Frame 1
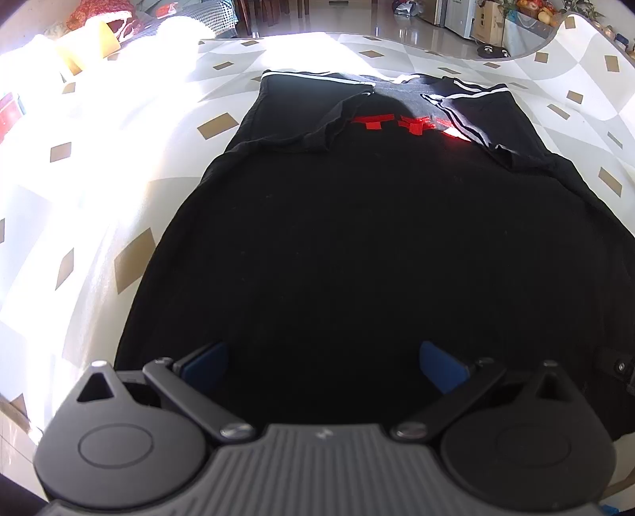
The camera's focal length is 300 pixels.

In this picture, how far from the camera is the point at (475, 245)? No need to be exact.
180 millimeters
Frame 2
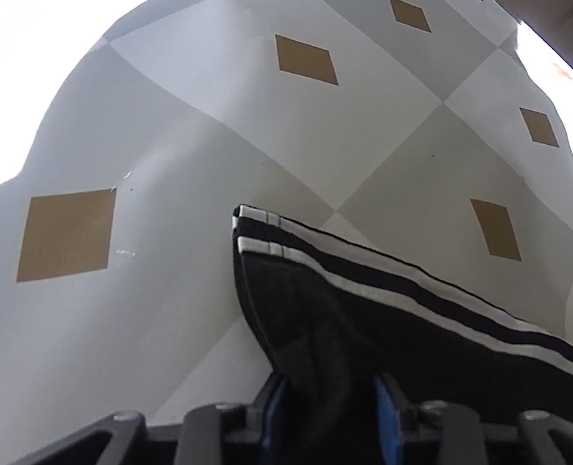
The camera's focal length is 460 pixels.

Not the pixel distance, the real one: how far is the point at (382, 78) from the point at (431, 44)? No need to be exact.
113 millimeters
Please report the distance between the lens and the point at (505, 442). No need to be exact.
85 millimeters
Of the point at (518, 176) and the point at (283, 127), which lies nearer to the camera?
the point at (283, 127)
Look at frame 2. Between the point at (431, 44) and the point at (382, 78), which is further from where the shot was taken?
the point at (431, 44)
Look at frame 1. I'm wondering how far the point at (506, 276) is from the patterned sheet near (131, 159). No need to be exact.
428 millimeters
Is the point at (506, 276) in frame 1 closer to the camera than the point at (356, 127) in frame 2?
yes
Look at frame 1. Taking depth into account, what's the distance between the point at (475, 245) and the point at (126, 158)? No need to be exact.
426 millimeters
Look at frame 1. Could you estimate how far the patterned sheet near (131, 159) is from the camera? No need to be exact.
323 millimeters
